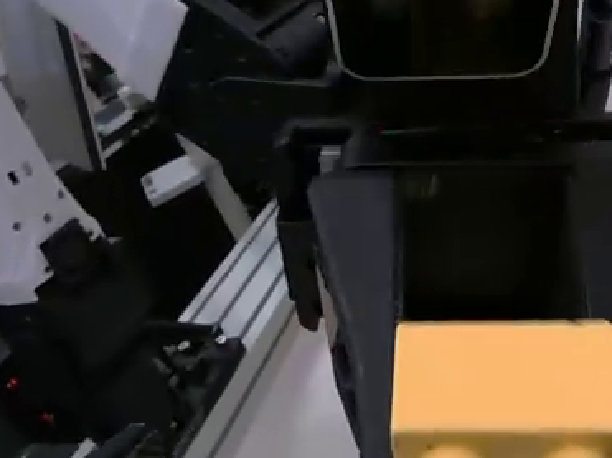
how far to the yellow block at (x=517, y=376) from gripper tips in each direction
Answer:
1.8 cm to the right; 1.4 cm up; 0.1 cm forward
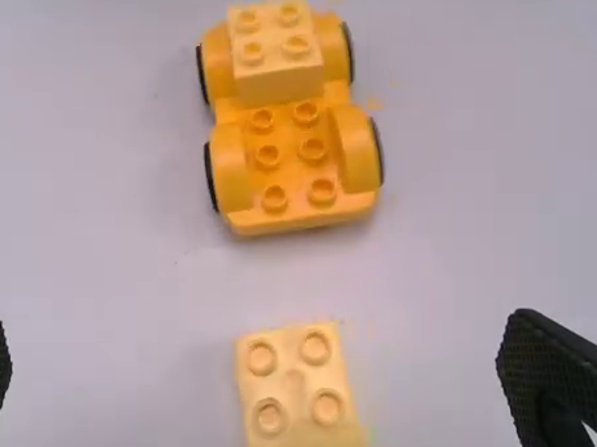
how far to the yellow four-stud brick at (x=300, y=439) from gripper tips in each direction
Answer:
1.2 cm to the right; 5.7 cm down; 2.0 cm forward
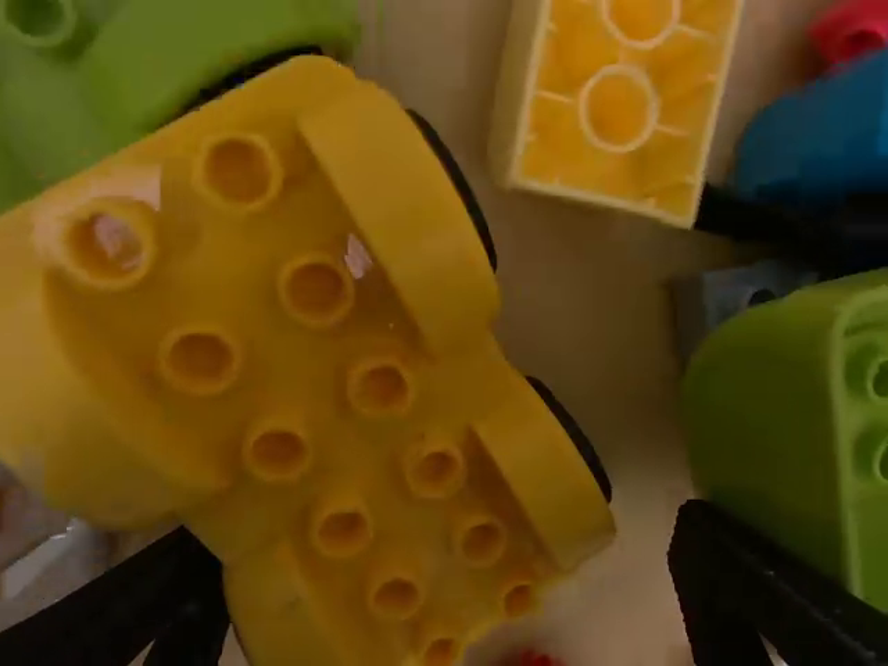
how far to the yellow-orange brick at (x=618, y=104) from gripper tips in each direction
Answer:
2.7 cm to the right; 6.8 cm up; 2.8 cm forward
